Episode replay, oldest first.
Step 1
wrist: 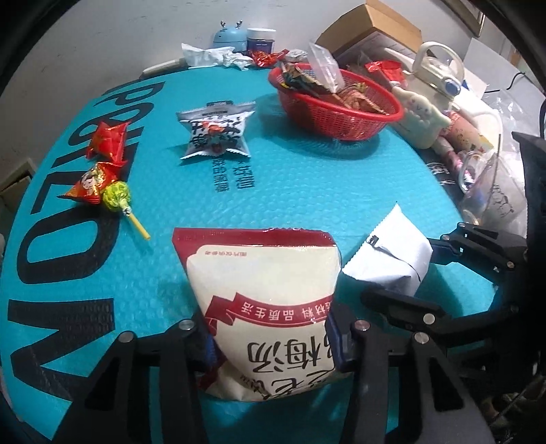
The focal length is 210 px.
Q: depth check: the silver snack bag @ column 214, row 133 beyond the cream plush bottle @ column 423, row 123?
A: No
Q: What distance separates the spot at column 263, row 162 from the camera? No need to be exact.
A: 196 mm
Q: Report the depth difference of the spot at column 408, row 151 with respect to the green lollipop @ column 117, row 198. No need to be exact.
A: 110 mm
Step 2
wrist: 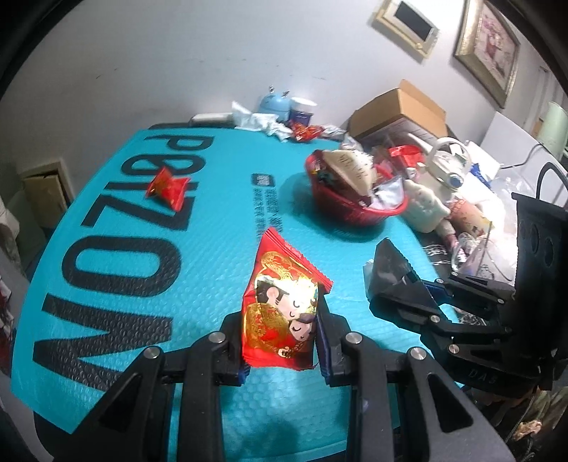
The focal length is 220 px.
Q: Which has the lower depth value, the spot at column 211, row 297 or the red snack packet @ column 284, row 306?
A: The red snack packet @ column 284, row 306
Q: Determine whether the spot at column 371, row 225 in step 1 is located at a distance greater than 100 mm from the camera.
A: Yes
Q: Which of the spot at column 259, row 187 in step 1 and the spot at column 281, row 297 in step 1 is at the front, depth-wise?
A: The spot at column 281, row 297 in step 1
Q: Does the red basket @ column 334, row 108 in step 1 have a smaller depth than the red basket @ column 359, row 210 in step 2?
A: Yes
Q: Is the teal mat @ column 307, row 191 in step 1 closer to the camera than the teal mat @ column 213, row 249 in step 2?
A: Yes
